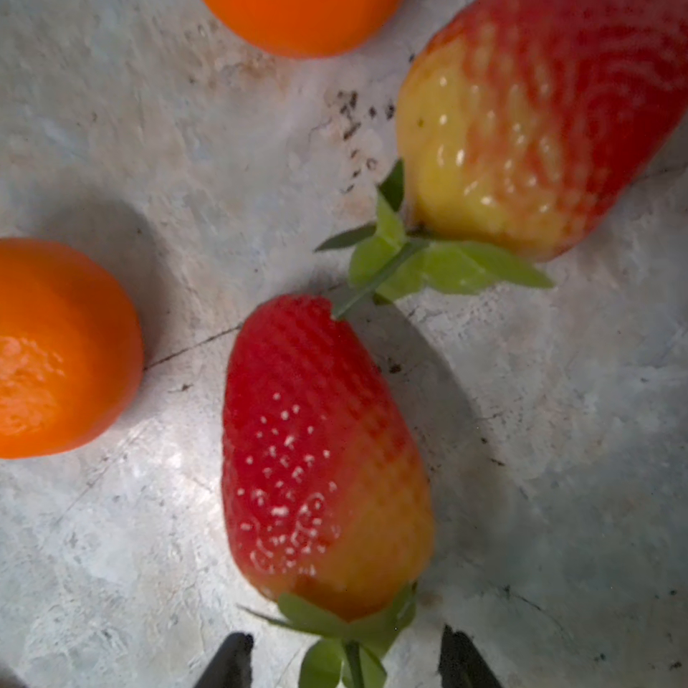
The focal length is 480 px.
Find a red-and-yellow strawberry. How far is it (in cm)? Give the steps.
Position in the image: (550, 87)
Edges: (433, 38), (620, 192)
Size in pixels = √((620 - 433)² + (192 - 38)²) = 242 px
Real size ≈ 3.8 cm
Distance from the camera = focal length · real size / size in pixels = 480 · 3.8 / 242 = 7.5 cm
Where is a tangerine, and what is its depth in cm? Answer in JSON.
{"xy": [20, 334], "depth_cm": 8.9}
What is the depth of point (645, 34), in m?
0.07
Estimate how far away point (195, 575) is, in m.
0.12
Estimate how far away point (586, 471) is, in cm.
10.5
